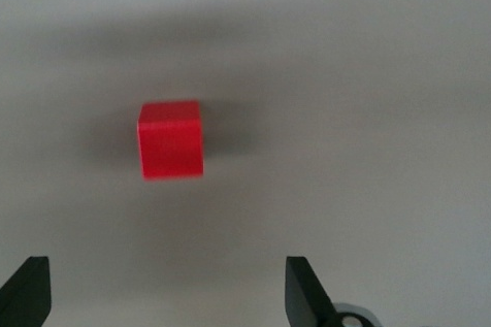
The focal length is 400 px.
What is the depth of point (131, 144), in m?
0.357
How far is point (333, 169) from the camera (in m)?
0.374
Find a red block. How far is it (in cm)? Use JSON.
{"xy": [168, 125], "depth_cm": 30.0}
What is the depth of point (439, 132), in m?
0.365
